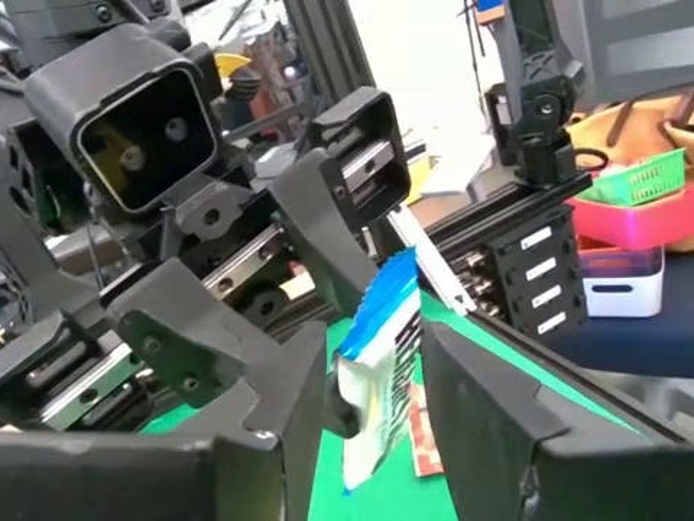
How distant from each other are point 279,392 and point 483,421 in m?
0.03

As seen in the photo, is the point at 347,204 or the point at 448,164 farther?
the point at 448,164

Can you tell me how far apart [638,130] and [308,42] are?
29.86 inches

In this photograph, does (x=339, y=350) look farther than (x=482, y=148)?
No

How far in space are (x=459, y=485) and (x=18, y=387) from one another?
141mm

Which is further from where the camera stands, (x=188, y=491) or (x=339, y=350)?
(x=339, y=350)

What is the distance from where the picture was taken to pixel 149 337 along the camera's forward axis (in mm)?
148

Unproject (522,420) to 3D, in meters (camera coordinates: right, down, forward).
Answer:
(0.023, 0.021, 0.063)

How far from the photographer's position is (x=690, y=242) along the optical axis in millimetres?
851

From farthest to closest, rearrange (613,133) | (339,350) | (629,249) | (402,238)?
(613,133) > (629,249) > (402,238) > (339,350)

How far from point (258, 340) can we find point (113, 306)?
0.05 m

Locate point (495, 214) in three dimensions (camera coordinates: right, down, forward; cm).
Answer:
(19.1, -5.9, 61.9)

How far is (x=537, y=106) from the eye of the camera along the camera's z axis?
1.816 ft

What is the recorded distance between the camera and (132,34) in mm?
155

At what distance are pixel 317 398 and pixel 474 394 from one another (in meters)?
0.03

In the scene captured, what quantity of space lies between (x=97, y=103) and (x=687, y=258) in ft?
3.24

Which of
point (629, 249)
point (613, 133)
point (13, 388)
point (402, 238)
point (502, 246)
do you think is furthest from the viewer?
point (613, 133)

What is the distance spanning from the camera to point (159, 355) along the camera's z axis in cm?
15.3

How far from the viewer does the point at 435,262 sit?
493mm

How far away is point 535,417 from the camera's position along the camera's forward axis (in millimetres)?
63

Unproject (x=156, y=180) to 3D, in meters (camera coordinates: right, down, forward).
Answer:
(-0.070, -0.030, 0.168)

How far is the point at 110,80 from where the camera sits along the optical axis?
5.61 inches

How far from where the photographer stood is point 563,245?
616 millimetres
